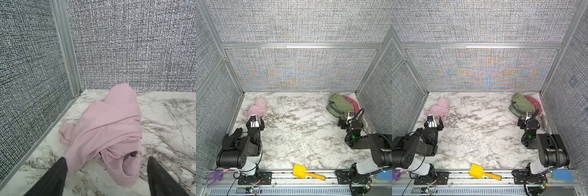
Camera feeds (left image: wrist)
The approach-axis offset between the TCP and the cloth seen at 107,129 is 0.111 m.
